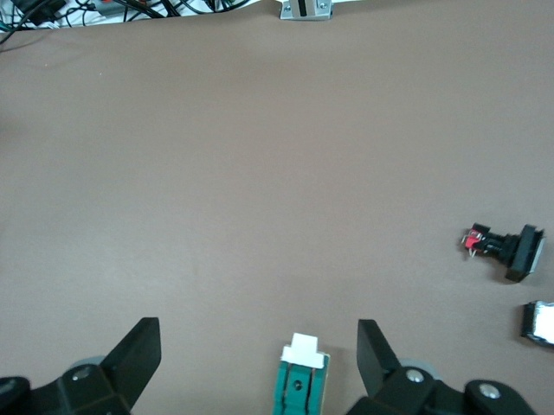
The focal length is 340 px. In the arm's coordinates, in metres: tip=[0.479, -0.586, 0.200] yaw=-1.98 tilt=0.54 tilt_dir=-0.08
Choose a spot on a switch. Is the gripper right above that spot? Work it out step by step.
Switch: pixel (304, 379)
Spot straight below the gripper: (303, 347)
Offset right in the image ~ 0.000 m
Offset up in the image ~ -0.027 m
Image right, in the arm's axes = (cos(yaw), sin(yaw)) = (cos(-1.98), sin(-1.98)) = (-0.398, -0.917)
Image up, in the arm's axes = (-sin(yaw), cos(yaw)) = (0.917, -0.398)
Move = offset right * image right + offset up * image up = 0.000 * (-0.398, -0.917) + (-0.027) * (0.917, -0.398) = (-0.025, 0.011) m
Target = tip + move = (0.479, -0.586) + (-0.025, 0.011) = (0.454, -0.575) m
Length of the move = sqrt((-0.025)**2 + 0.011**2) = 0.027 m
Lined up (within 0.02 m)? 0.027 >= 0.02, so no
